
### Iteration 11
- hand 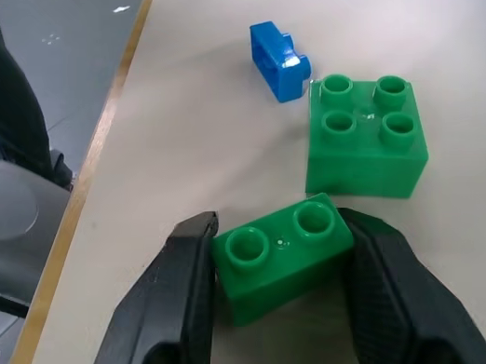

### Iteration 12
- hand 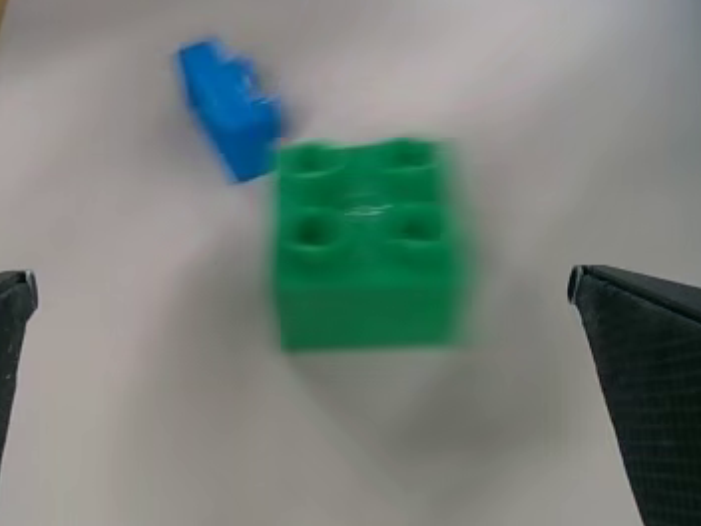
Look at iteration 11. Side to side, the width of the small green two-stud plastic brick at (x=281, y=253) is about 30 mm.
